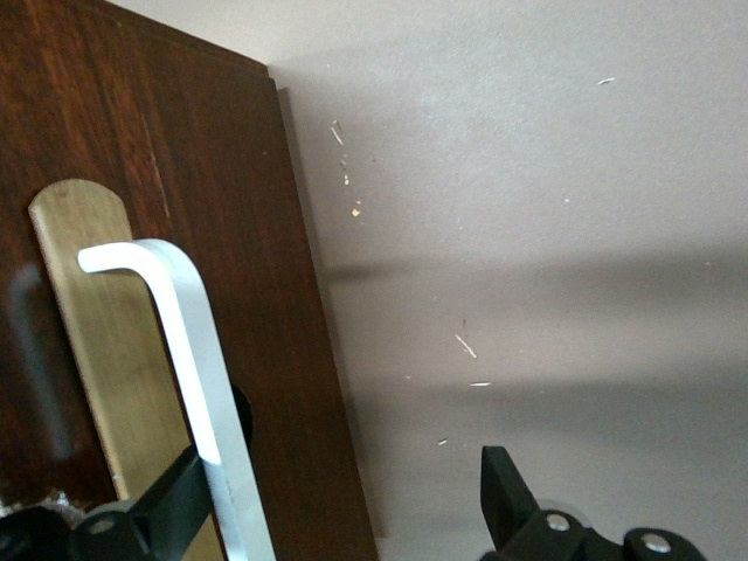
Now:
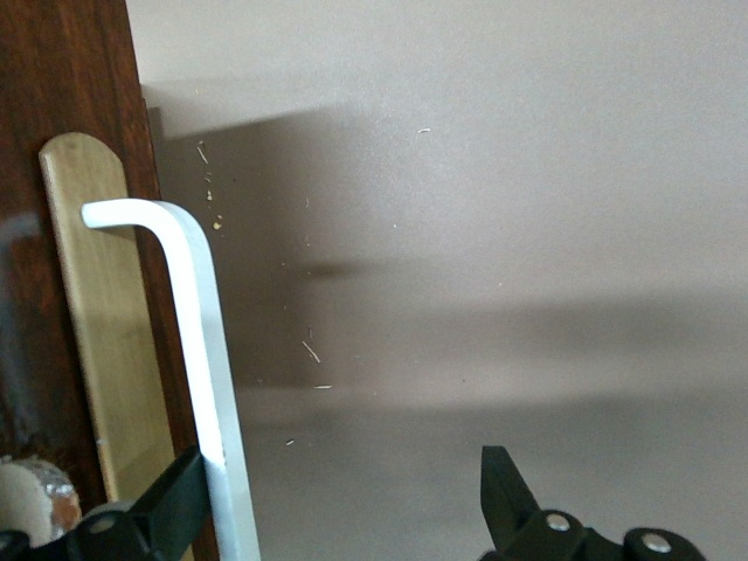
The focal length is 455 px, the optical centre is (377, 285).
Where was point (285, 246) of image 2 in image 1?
[434, 230]
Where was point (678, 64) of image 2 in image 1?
out of view
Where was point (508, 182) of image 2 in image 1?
[723, 135]
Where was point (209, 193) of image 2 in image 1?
[346, 177]
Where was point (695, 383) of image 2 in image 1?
out of view
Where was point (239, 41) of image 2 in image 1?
[372, 1]
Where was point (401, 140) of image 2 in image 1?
[575, 96]
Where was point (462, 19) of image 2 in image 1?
out of view
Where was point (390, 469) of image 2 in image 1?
[560, 474]
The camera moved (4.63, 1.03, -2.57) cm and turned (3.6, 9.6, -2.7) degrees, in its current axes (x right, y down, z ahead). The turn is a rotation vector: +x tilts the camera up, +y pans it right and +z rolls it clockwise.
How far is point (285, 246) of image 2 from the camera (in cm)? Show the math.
Same point in image 1: (434, 230)
Lens distortion: small
With the camera's turn undone = (434, 230) rotated by (-3.6, -9.6, 2.7) degrees = (359, 260)
Disparity in x = 359 − 285 = 74 px
Pixels from centre = 359 − 377 = -18 px
Depth = (focal length × move right − pixels from centre × move ahead) ÷ disparity = (455 × 4.63 − (-18) × (-2.57)) ÷ 74 = (2106.65 − 46.26) ÷ 74 = 2060.39 ÷ 74 = 27.8 cm
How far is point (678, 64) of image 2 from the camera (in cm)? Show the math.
Same point in image 1: out of view, so can't triangulate
Depth by eye ≈ 22.2 cm
